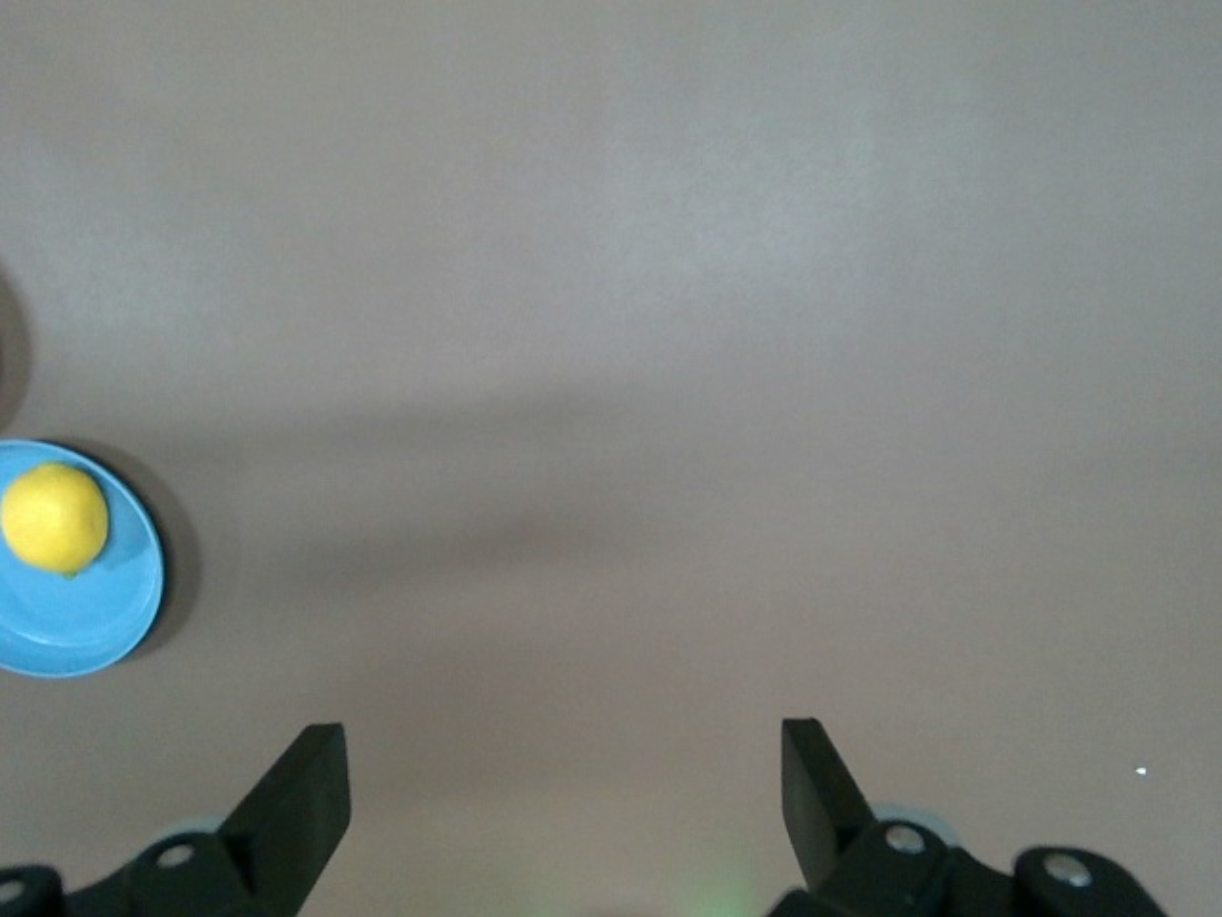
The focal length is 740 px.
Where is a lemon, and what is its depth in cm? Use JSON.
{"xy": [52, 514], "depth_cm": 53.9}
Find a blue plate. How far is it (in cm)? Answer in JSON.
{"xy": [65, 625], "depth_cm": 60.3}
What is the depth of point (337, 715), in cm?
62.7
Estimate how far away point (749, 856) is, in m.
0.647
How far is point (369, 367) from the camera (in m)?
0.568
